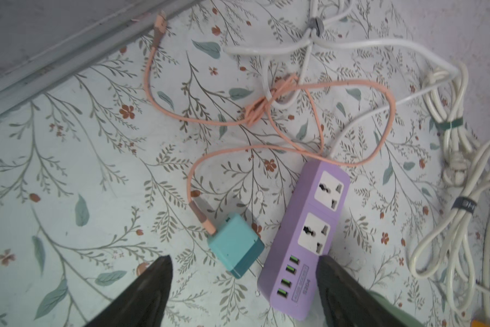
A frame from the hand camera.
Question: how far are the fingertips from the purple power strip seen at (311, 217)?
Answer: Right now, the purple power strip is 117 mm from the gripper tips.

